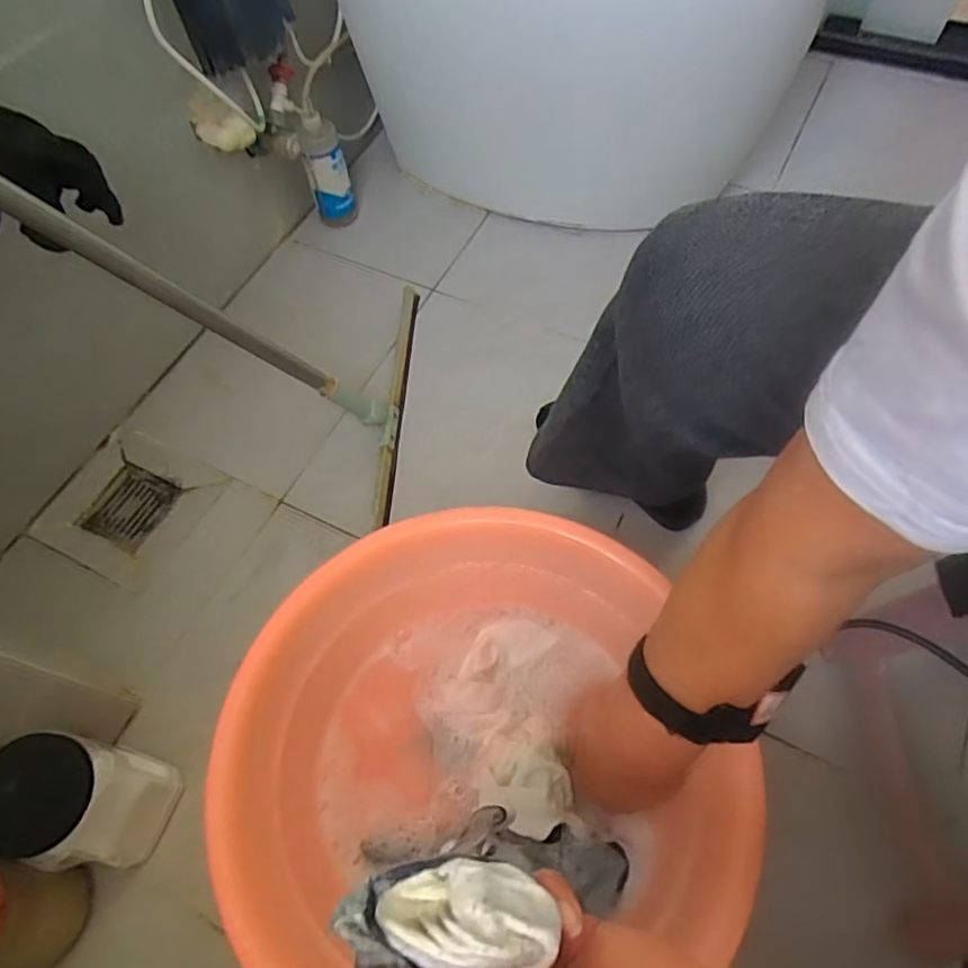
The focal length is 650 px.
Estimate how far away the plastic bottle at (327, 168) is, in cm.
100.0
